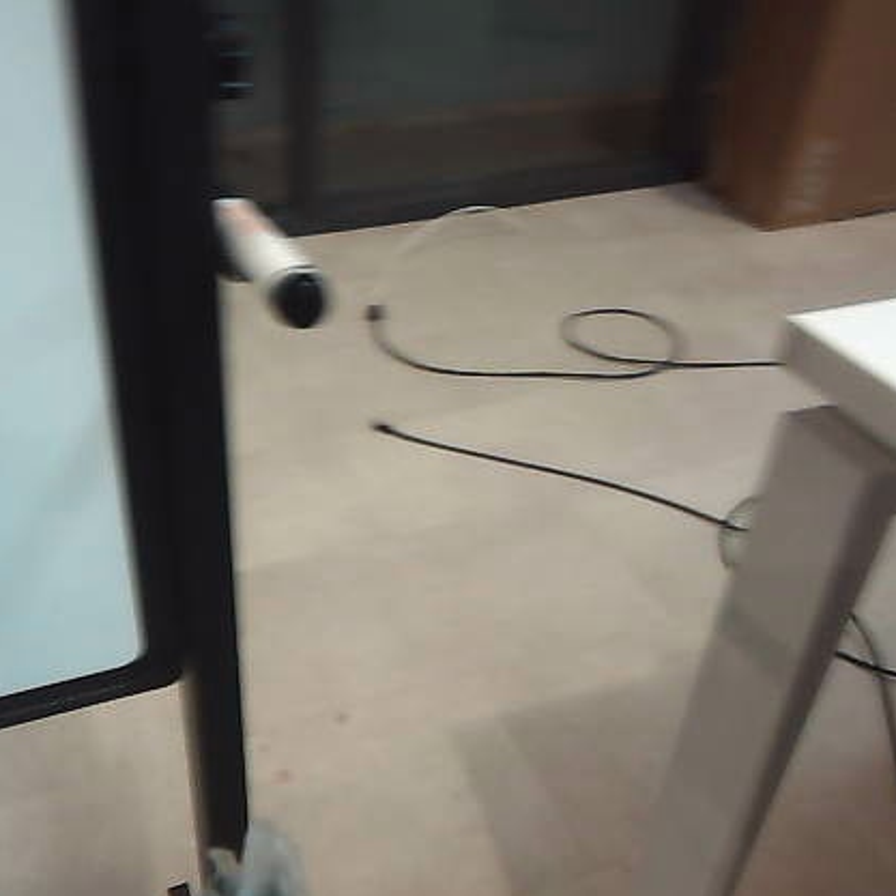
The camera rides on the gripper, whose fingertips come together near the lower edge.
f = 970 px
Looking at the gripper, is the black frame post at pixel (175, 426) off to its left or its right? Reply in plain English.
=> Measured against the claw, the black frame post at pixel (175, 426) lies left.
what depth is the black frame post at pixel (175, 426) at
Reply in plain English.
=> The image puts the black frame post at pixel (175, 426) at a depth of 31.6cm.
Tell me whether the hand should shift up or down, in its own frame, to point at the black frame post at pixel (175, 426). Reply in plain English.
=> For pointing at the black frame post at pixel (175, 426), the required vertical shift in the gripper frame is down.
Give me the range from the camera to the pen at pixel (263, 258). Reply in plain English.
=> Along the camera's viewing axis, the pen at pixel (263, 258) is 26.5cm out.
